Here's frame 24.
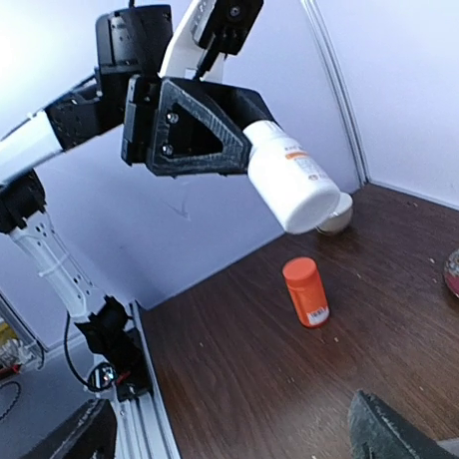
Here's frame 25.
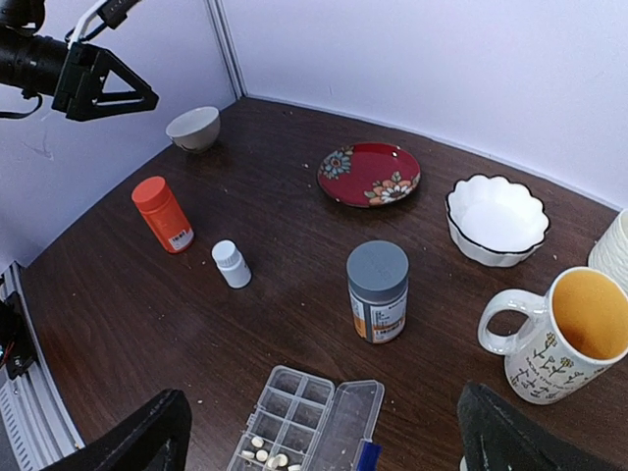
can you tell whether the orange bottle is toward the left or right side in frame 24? right
